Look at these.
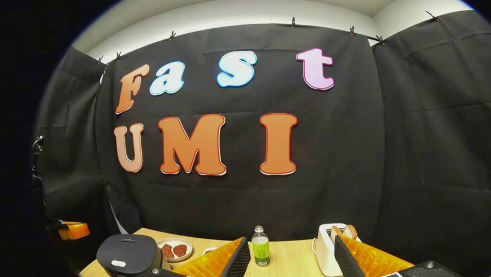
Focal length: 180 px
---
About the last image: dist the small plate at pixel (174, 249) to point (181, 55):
45 inches
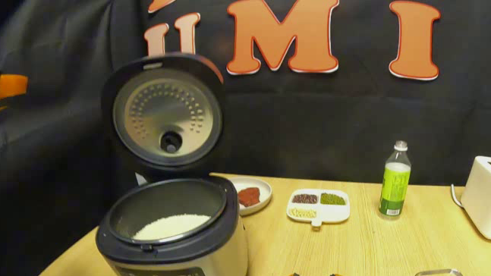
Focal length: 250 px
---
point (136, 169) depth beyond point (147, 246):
8 inches
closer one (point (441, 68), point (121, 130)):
point (121, 130)
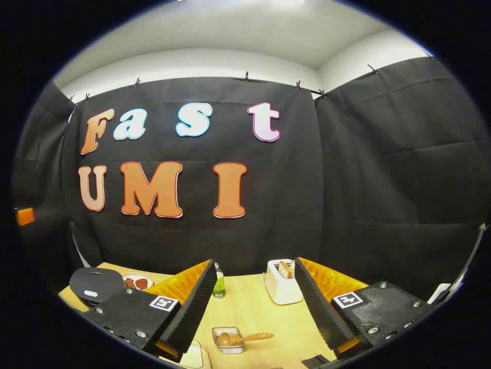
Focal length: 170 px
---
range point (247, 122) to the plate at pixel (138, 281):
45 inches
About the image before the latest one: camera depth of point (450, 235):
14 inches
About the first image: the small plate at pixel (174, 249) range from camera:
25 inches
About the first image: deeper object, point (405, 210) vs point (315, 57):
point (315, 57)
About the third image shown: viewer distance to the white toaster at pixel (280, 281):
18 inches
